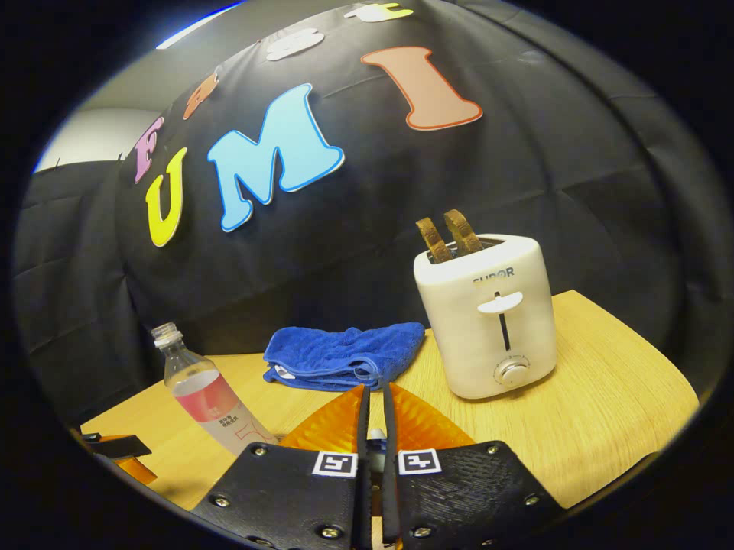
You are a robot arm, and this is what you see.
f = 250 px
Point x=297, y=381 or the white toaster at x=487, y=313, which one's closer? white toaster at x=487, y=313
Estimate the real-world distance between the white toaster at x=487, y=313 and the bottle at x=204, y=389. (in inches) 9.5
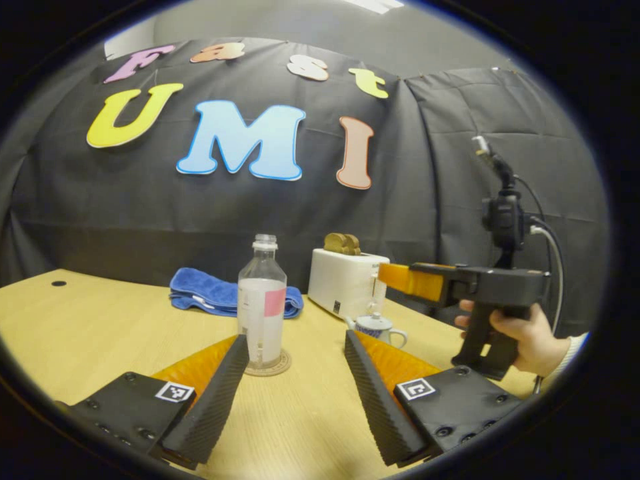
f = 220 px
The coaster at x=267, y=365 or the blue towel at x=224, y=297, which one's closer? coaster
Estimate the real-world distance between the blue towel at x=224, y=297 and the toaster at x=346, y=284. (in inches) 12.1
